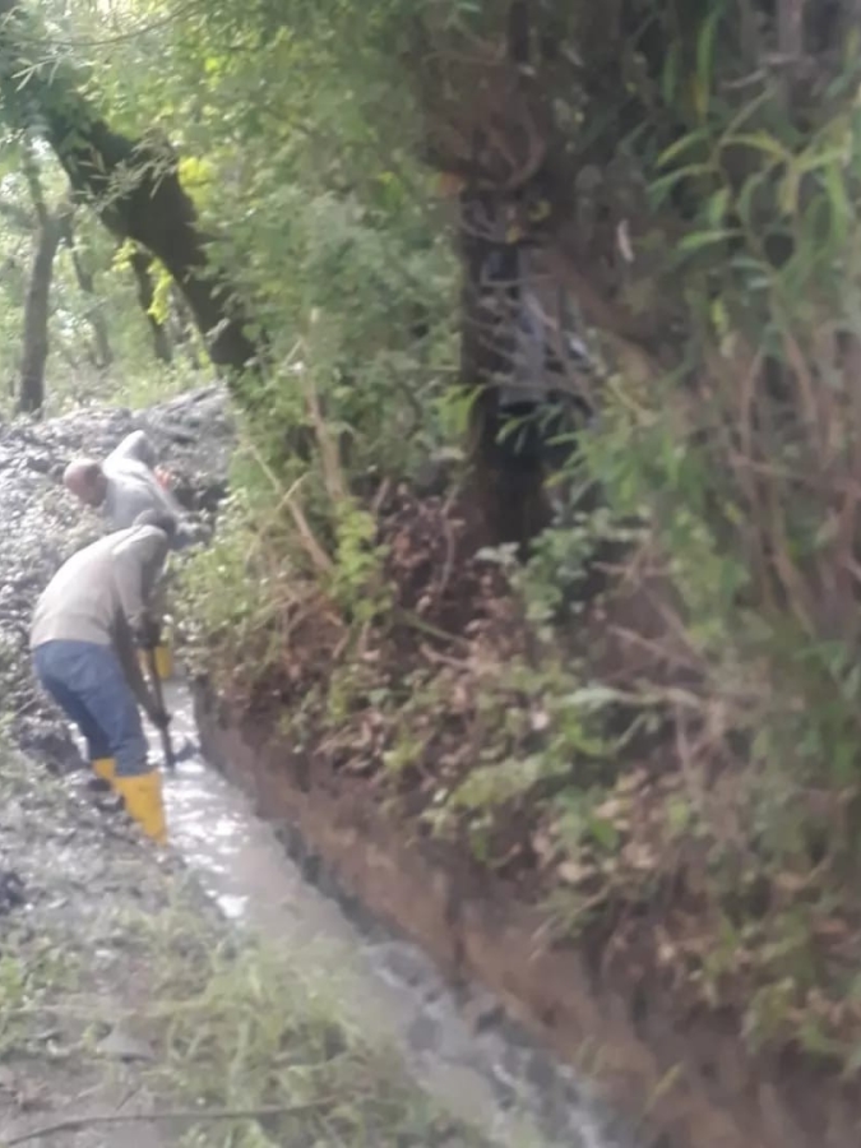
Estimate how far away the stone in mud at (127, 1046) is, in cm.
467.2
